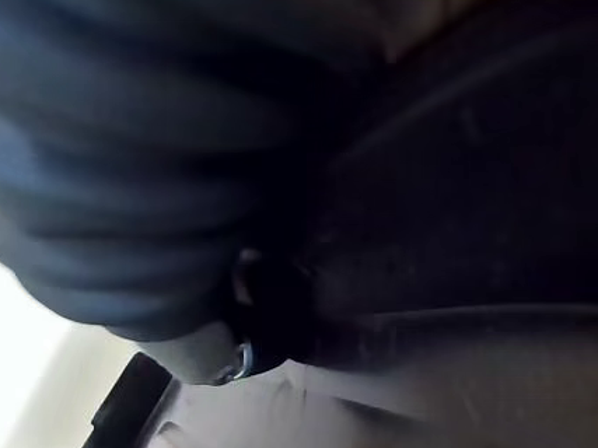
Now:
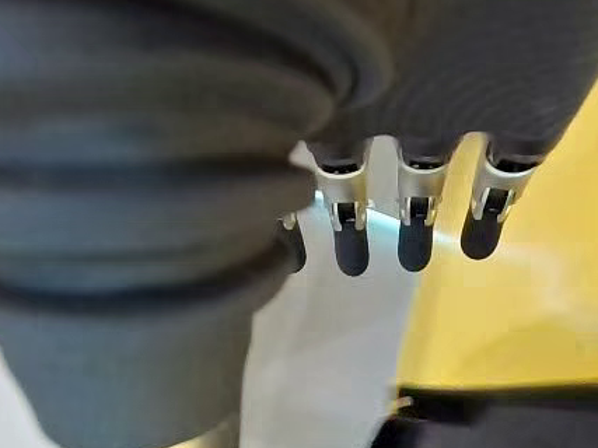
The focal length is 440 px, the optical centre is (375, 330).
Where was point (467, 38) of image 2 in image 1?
moved
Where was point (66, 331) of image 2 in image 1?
moved
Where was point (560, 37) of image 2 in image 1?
moved
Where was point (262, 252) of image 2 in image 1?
on the gripper
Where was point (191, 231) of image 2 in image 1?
on the gripper
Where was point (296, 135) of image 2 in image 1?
on the gripper
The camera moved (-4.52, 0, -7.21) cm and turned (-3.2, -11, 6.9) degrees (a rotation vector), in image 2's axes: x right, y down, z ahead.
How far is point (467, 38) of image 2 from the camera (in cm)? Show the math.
Match in image 1: it moved, so can't triangulate
Depth by eye ≈ 6.6 cm
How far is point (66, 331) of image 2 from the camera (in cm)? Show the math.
Match in image 1: it moved, so can't triangulate
Depth by eye ≈ 5.4 cm
